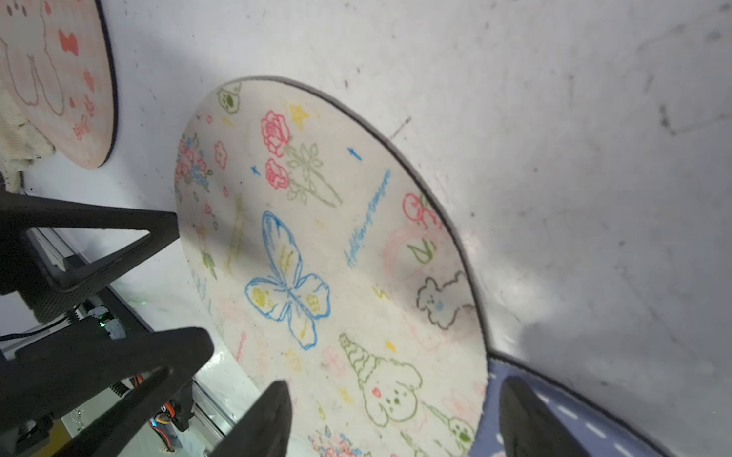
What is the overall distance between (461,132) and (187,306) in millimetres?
224

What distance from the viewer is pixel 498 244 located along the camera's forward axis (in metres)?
0.09

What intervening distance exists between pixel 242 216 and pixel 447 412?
0.12 m

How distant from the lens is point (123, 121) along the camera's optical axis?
0.663ft

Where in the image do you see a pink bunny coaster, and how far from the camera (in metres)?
(46,40), 0.222 metres

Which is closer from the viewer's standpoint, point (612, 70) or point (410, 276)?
point (612, 70)

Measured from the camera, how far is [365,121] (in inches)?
4.16

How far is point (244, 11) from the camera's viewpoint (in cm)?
12.0

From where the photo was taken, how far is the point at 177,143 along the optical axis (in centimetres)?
17.5

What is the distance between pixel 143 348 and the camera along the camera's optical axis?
0.409 feet

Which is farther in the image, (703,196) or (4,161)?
(4,161)

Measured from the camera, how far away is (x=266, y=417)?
8.4cm

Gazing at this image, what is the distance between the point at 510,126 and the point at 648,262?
4.5cm

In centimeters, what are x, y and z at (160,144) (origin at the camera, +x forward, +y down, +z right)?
(18.5, -4.3, -11.0)

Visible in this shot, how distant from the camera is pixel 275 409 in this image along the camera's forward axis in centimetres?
8.8

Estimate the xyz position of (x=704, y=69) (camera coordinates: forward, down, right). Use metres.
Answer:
(0.057, -0.029, 0.066)

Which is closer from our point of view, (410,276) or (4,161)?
(410,276)

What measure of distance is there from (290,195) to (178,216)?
9.9cm
